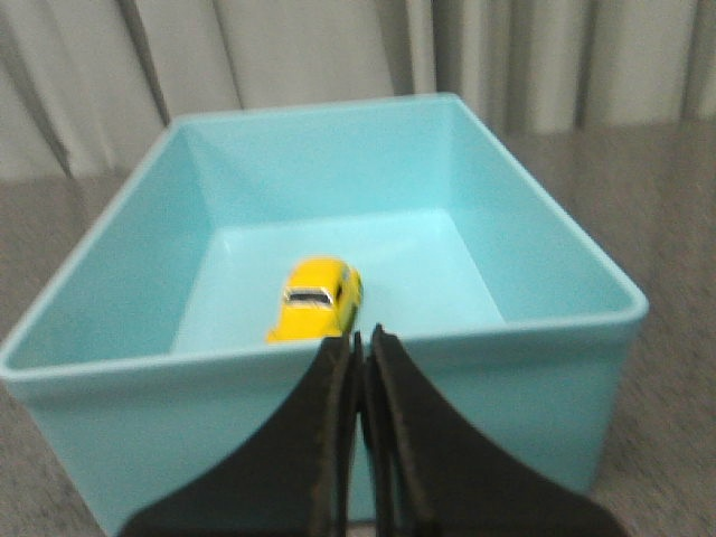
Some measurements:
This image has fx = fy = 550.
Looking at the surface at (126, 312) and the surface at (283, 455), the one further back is the surface at (126, 312).
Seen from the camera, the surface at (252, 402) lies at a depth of 20.5 centimetres.
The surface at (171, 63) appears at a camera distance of 61.4 centimetres.
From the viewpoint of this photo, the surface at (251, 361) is 19.5 centimetres away.
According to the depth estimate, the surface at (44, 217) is 57.5 centimetres from the camera.
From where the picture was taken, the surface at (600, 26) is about 66.0 centimetres away.
